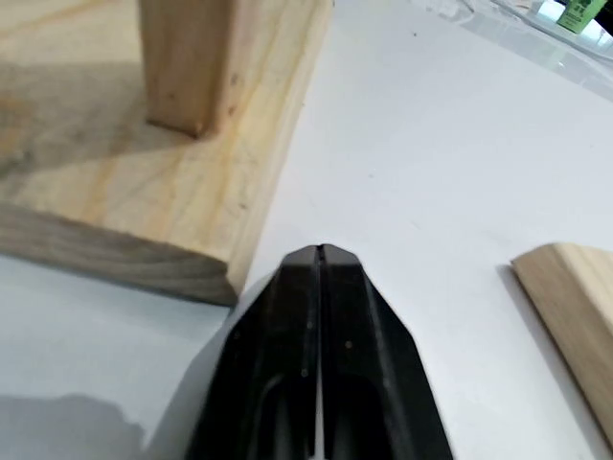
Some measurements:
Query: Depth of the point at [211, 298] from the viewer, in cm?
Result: about 8.0 centimetres
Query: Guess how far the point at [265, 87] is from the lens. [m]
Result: about 0.104 metres
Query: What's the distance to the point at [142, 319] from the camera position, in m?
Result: about 0.073 metres
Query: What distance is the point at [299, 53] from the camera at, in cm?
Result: about 12.7 centimetres
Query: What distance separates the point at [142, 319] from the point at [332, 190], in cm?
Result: about 8.0 centimetres
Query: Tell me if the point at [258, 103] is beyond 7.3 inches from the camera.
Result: no
